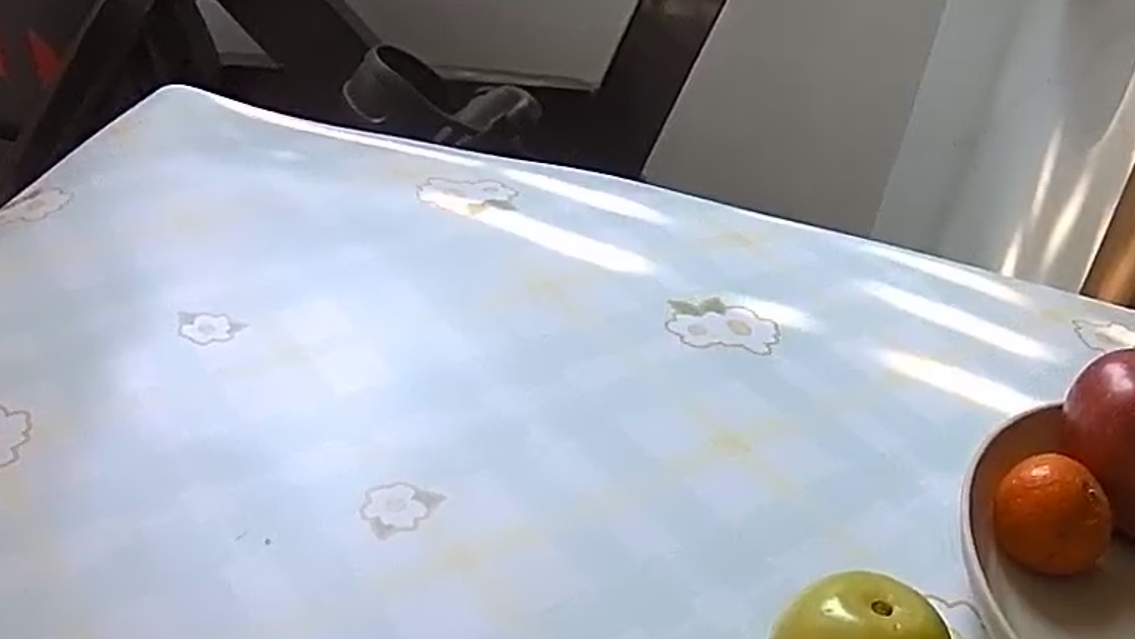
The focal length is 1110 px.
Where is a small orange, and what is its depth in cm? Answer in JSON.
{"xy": [1054, 518], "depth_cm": 33.5}
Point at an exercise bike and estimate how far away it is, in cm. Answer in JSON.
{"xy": [25, 3], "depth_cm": 72.1}
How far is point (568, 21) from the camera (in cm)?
105.9
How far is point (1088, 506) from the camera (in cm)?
33.5
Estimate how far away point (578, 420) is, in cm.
36.6
